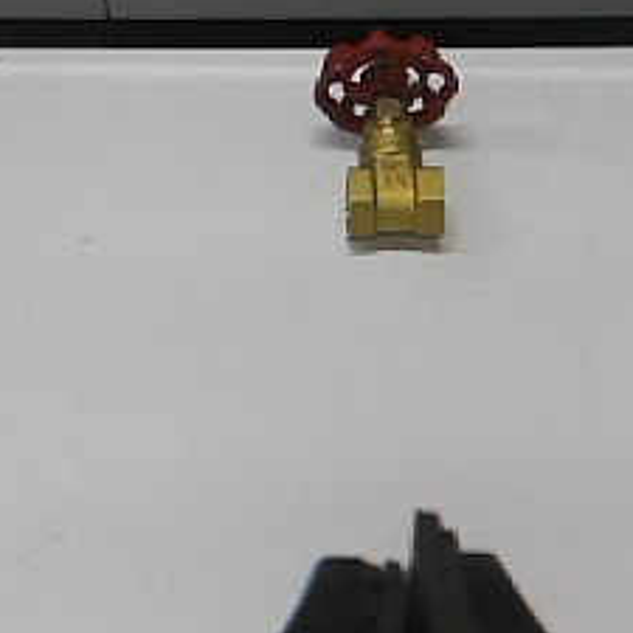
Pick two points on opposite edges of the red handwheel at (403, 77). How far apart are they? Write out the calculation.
Physical size: about 5.0 cm
Endpoints: (317, 85), (455, 73)
Apparent size = sqrt((455 - 317)^2 + (85 - 73)^2) = 139 px
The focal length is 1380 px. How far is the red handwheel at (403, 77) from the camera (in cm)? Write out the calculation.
Distance = focal length * physical size / apparent size = 1380 * 5.0 / 139 = 49.6 cm
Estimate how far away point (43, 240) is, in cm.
47.6
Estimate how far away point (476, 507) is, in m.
0.402
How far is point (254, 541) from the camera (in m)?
0.391
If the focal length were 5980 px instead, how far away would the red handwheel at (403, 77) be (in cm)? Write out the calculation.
Distance = focal length * physical size / apparent size = 5980 * 5.0 / 139 = 215.1 cm
